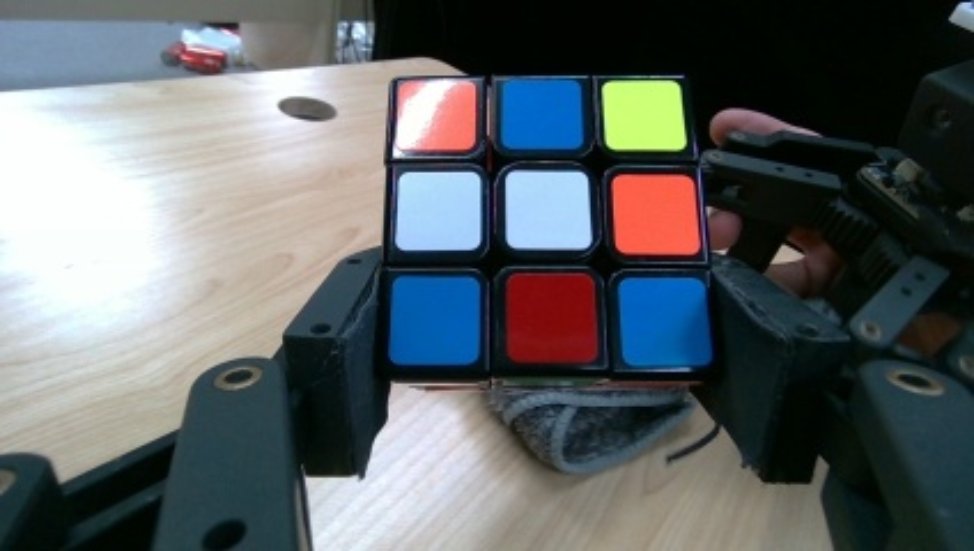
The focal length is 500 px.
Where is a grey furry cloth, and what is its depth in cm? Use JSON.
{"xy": [586, 430], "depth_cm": 23.0}
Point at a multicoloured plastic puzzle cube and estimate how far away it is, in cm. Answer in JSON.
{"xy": [545, 253], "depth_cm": 9.1}
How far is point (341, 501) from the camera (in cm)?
18.8
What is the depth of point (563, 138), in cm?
9.6
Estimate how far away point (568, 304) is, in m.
0.09
